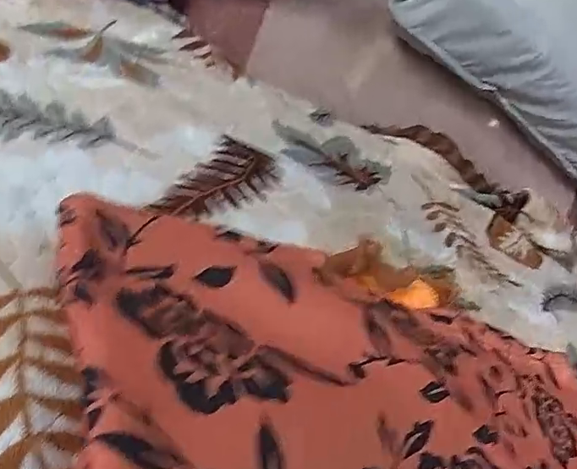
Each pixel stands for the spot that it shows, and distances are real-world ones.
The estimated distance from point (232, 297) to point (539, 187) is 73 centimetres.
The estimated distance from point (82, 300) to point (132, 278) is 3 centimetres.
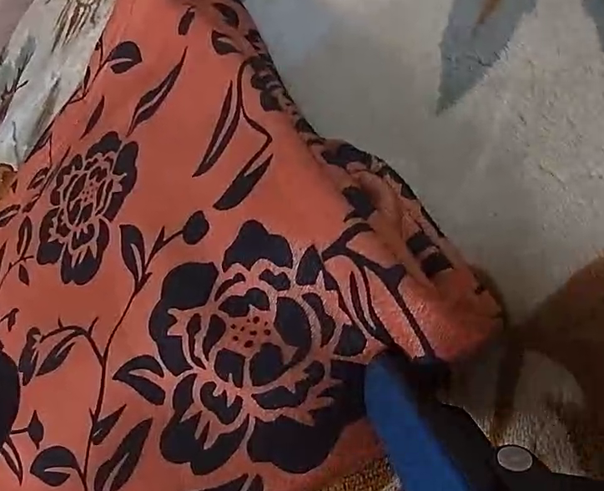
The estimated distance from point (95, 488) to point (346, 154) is 13 centimetres.
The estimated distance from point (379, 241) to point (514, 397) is 5 centimetres.
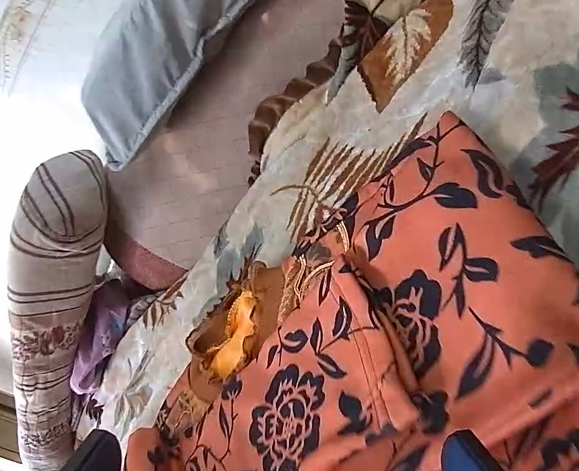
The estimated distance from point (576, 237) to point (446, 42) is 23 centimetres.
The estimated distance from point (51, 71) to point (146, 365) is 63 centimetres.
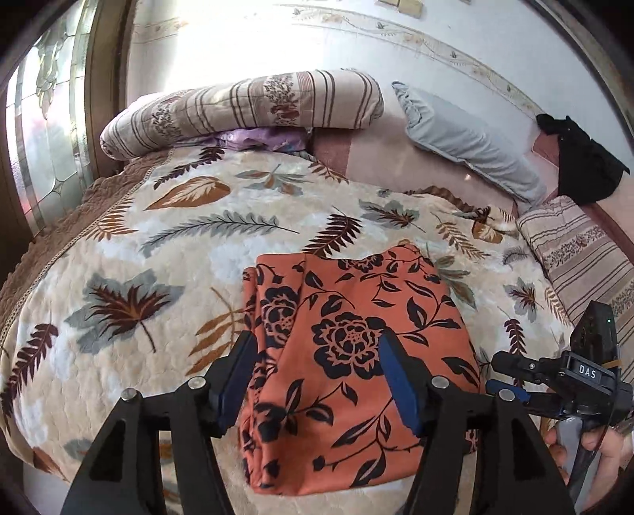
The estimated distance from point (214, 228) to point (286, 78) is 36 centimetres.
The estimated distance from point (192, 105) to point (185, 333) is 48 centimetres.
